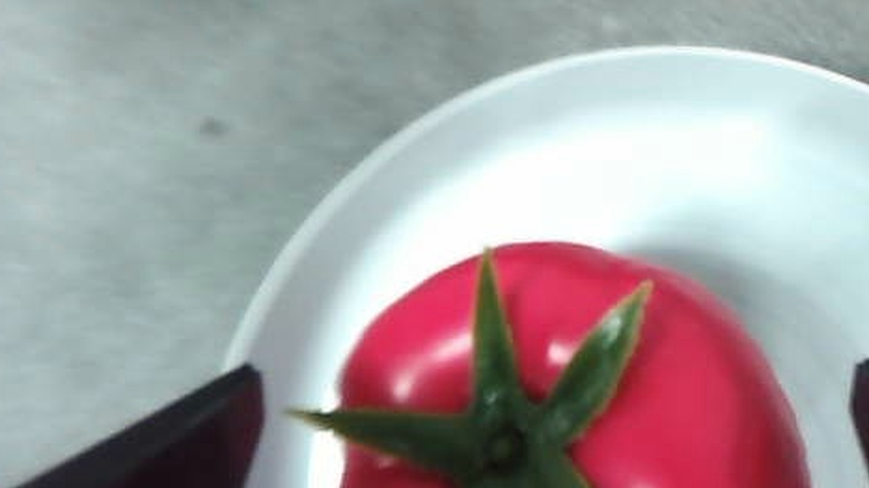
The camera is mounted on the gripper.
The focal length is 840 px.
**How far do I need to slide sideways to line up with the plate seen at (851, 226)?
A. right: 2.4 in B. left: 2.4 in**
A

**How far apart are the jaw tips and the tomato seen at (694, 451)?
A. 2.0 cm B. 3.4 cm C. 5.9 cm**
A

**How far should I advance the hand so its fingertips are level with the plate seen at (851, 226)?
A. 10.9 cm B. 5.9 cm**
B

